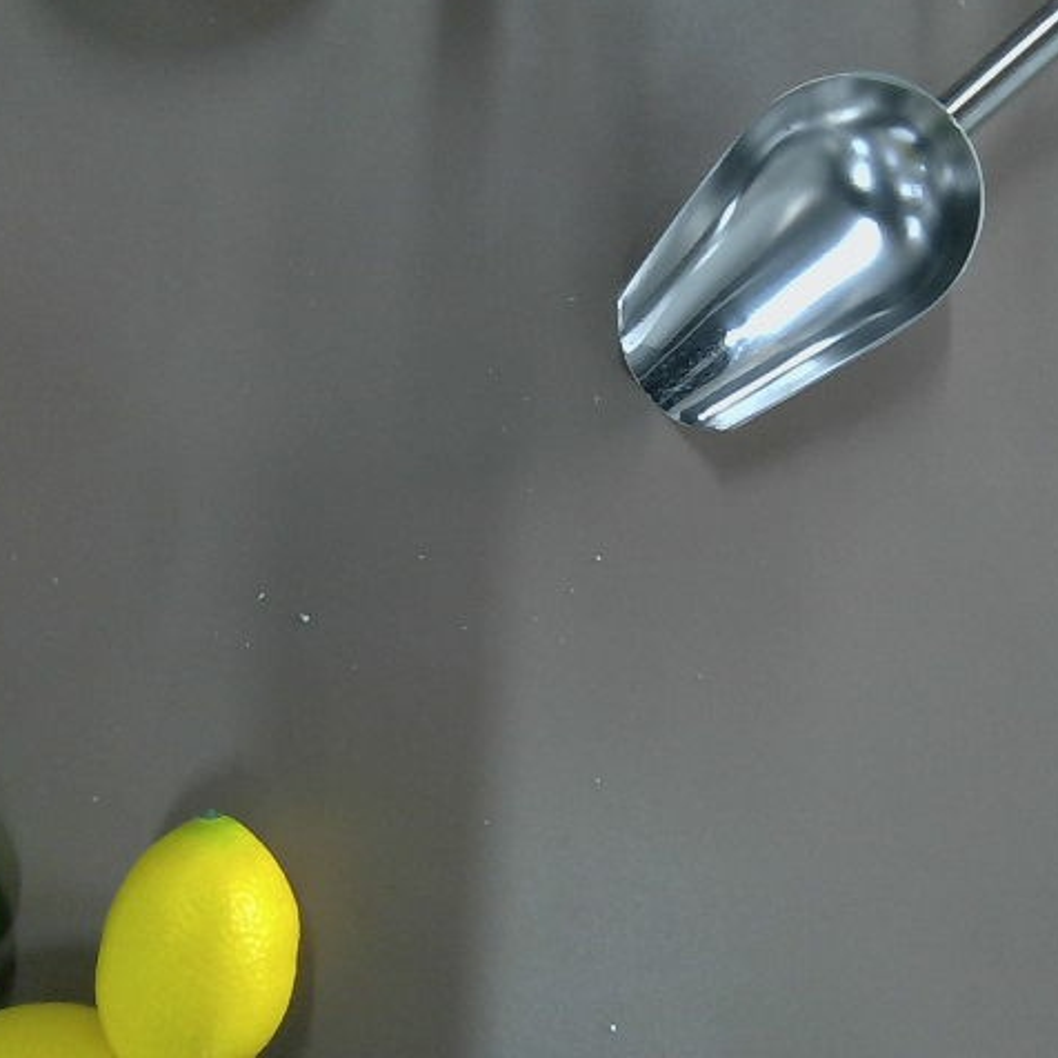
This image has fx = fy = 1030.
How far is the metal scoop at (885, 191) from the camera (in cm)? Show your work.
True size ≈ 9.1 cm
Opposite edges: (787, 93), (961, 268)
Size in the image = √((961 − 787)² + (268 − 93)²) = 247 px
Depth = focal length × true size ÷ size in the image = 1030 × 9.1 ÷ 247 = 37.9 cm
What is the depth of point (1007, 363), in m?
0.410
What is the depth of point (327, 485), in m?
0.407
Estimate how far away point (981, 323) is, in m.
0.411
